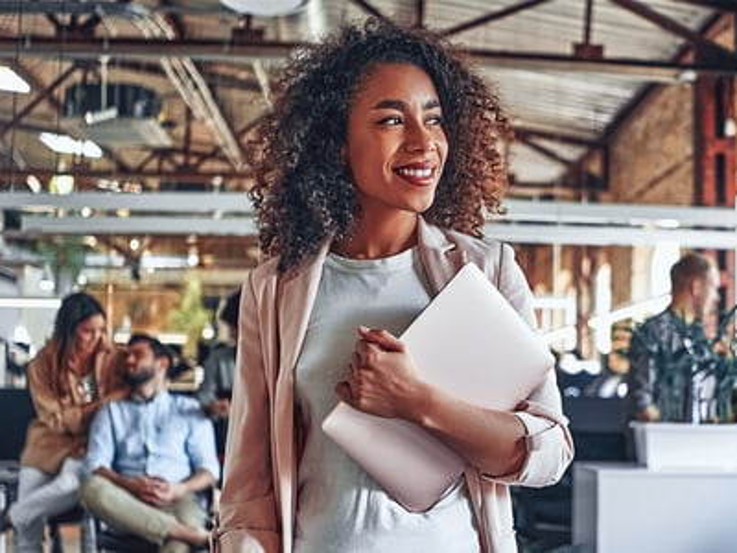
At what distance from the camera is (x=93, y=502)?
14.8 feet

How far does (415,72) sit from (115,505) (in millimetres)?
3608

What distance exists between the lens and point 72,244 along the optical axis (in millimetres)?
14731

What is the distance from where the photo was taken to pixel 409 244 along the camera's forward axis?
1.21m

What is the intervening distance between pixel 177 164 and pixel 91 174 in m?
4.76

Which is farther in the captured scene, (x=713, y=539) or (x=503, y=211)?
(x=713, y=539)

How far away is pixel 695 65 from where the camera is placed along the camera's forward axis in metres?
9.71

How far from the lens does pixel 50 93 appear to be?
1025cm

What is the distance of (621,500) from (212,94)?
9301 millimetres

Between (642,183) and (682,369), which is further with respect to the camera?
(642,183)

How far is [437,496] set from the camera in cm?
111

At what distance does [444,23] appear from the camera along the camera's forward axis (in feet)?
34.5

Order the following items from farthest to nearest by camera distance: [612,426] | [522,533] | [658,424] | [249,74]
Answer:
[249,74], [612,426], [522,533], [658,424]

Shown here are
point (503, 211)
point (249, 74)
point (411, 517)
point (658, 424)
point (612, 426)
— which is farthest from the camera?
point (249, 74)

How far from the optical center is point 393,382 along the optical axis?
41.2 inches

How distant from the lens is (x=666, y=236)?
8563 millimetres

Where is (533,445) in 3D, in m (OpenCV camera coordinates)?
(0.14, 0.15, 1.06)

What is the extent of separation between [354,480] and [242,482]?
123 mm

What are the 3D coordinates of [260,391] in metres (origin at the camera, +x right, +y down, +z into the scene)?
(-0.11, 0.11, 1.18)

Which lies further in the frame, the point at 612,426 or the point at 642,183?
the point at 642,183

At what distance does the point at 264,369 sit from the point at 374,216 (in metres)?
0.19

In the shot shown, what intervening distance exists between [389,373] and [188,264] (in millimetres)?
15412

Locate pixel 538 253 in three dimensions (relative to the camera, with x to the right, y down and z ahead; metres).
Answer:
(2.81, -0.38, 19.99)
